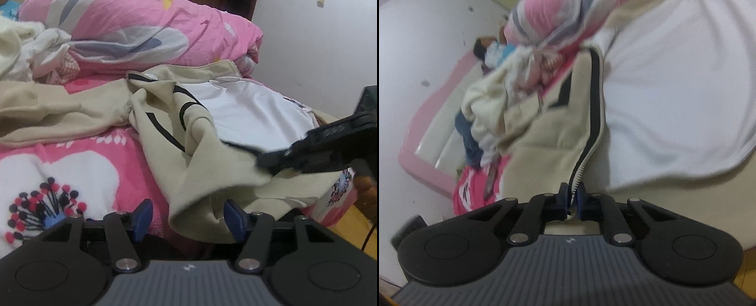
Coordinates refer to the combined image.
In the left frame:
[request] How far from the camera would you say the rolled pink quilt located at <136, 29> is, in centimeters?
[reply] 49.9 cm
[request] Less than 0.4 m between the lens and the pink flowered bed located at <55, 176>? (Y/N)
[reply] Y
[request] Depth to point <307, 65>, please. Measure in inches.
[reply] 57.6 in
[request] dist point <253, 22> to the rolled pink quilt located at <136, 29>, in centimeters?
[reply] 202.6 cm
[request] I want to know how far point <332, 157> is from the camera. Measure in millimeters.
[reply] 191 mm
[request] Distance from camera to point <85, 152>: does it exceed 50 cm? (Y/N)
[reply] N
